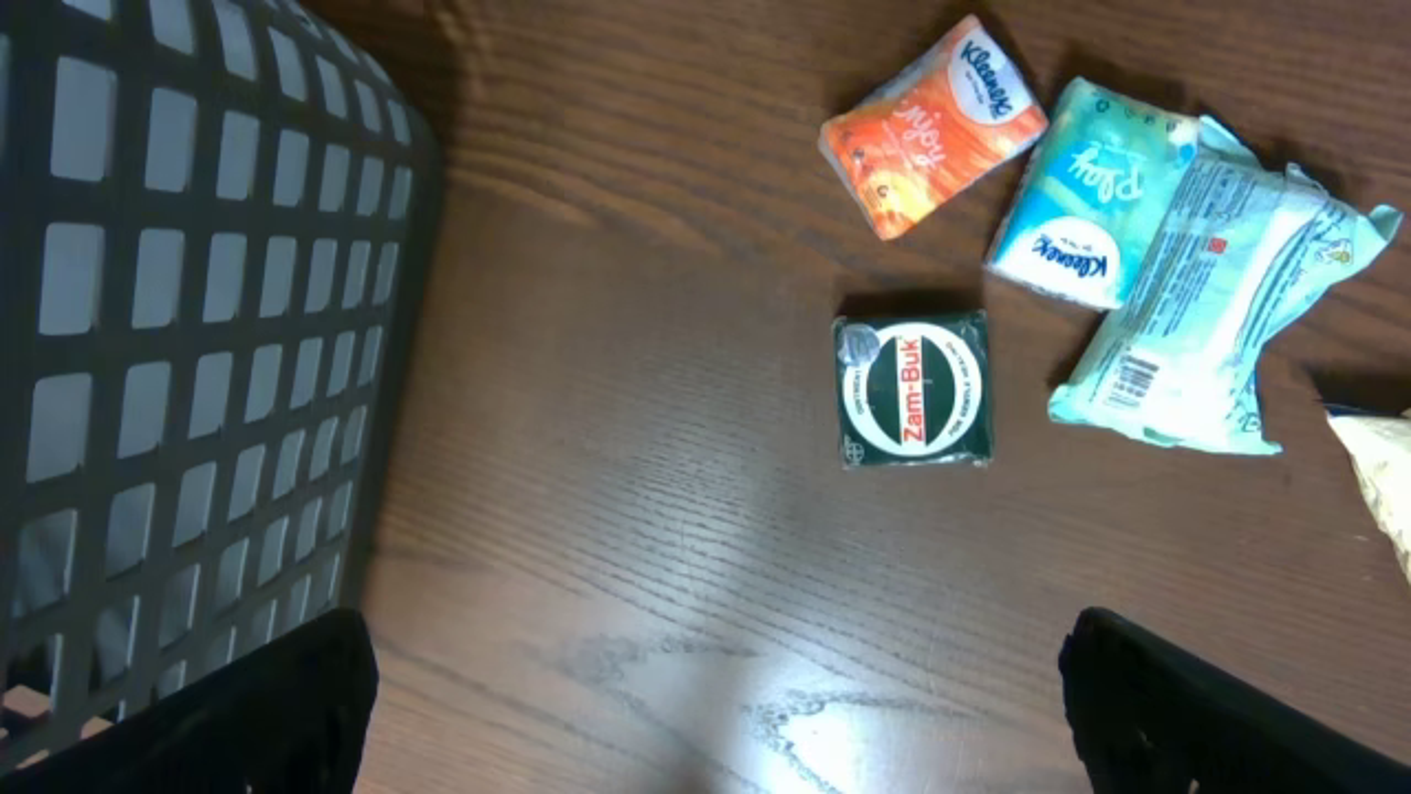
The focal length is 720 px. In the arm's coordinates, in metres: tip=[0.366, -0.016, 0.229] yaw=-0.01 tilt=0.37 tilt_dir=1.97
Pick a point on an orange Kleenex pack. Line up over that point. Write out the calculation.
Orange Kleenex pack: pixel (953, 117)
Where the gripper would land: (788, 409)
Error right in the picture ≈ 0.061 m
Error up in the picture ≈ 0.118 m
Picture right, in the arm's axes = (cos(yaw), sin(yaw)) = (cos(-0.01), sin(-0.01)) = (1.000, -0.010)
Picture up, in the arm's axes = (-sin(yaw), cos(yaw)) = (0.010, 1.000)
Move = error right * picture right + error up * picture up = 0.061 * (1.000, -0.010) + 0.118 * (0.010, 1.000) = (0.062, 0.117) m
Goal = tip + move = (0.366, -0.016) + (0.062, 0.117) = (0.428, 0.101) m
Distance to move = sqrt(0.062^2 + 0.117^2) = 0.132 m
Already lined up (within 0.02 m)? 0.132 >= 0.02, so no
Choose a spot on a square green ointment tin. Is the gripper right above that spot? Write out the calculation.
Square green ointment tin: pixel (913, 362)
Where the gripper would land: (788, 409)
Error right in the picture ≈ 0.052 m
Error up in the picture ≈ 0.025 m
Picture right, in the arm's axes = (cos(yaw), sin(yaw)) = (cos(-0.01), sin(-0.01)) = (1.000, -0.010)
Picture up, in the arm's axes = (-sin(yaw), cos(yaw)) = (0.010, 1.000)
Move = error right * picture right + error up * picture up = 0.052 * (1.000, -0.010) + 0.025 * (0.010, 1.000) = (0.052, 0.024) m
Goal = tip + move = (0.366, -0.016) + (0.052, 0.024) = (0.418, 0.008) m
Distance to move = sqrt(0.052^2 + 0.024^2) = 0.057 m
Lined up (within 0.02 m)? 0.057 >= 0.02, so no
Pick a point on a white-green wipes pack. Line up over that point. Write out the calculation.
White-green wipes pack: pixel (1262, 241)
Where the gripper would land: (788, 409)
Error right in the picture ≈ 0.169 m
Error up in the picture ≈ 0.072 m
Picture right, in the arm's axes = (cos(yaw), sin(yaw)) = (cos(-0.01), sin(-0.01)) = (1.000, -0.010)
Picture up, in the arm's axes = (-sin(yaw), cos(yaw)) = (0.010, 1.000)
Move = error right * picture right + error up * picture up = 0.169 * (1.000, -0.010) + 0.072 * (0.010, 1.000) = (0.170, 0.070) m
Goal = tip + move = (0.366, -0.016) + (0.170, 0.070) = (0.536, 0.054) m
Distance to move = sqrt(0.170^2 + 0.070^2) = 0.184 m
Already lined up (within 0.02 m)? 0.184 >= 0.02, so no
